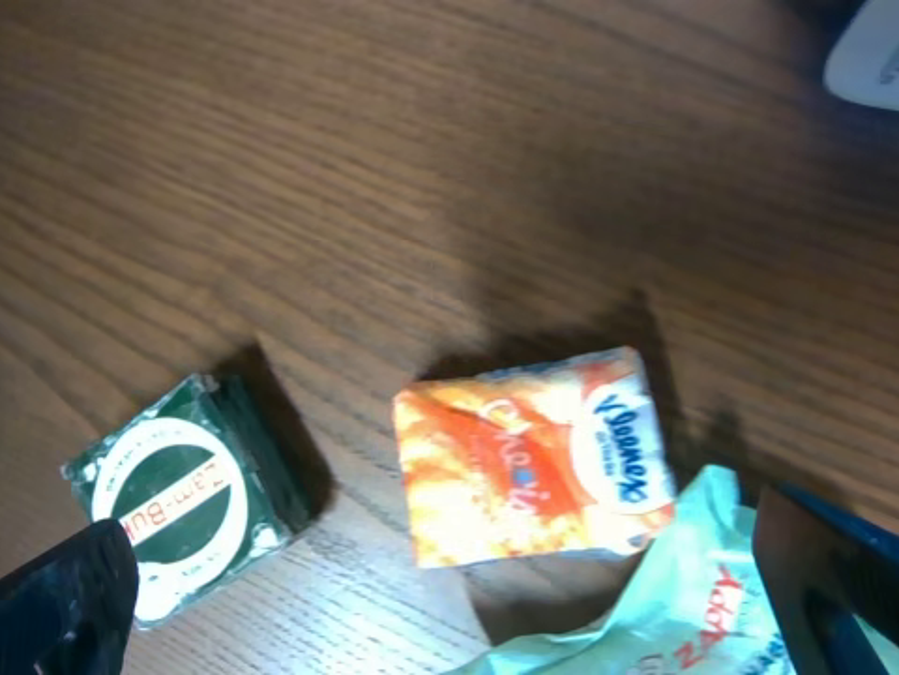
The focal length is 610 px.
the pale green wipes packet at (690, 621) left-right relation to gripper = Right.
lateral correction for the teal packet at (188, 477) = Left: 7.7 centimetres.
the orange packet at (536, 475) L-R distance from jaws = Right: 3.0 centimetres.
hand-cam up/down offset from the gripper axis to the pale green wipes packet at (690, 621) = Down: 6.6 centimetres.
